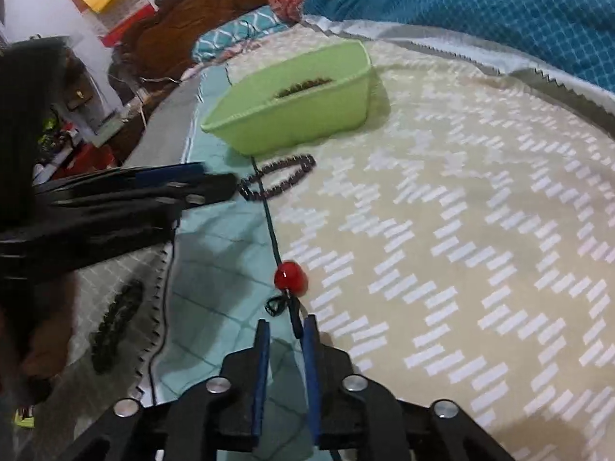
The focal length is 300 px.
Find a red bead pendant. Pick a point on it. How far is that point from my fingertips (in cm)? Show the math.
Where the fingertips would meet: at (287, 337), depth ~ 12.9 cm
Red bead pendant: at (289, 275), depth ~ 14.3 cm
Forward = object depth - fingertip depth = 14.3 - 12.9 = 1.4 cm
Right of the fingertips ~ 0.1 cm
Down from the fingertips ~ -2.7 cm
Total distance = sqrt(forward**2 + right**2 + down**2) = sqrt(1.4**2 + 0.1**2 + (-2.7)**2) = 3.0 cm
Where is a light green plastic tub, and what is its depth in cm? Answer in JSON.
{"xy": [257, 122], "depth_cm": 23.9}
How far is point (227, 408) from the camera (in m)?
0.069
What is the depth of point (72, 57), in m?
1.030
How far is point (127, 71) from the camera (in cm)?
124.7
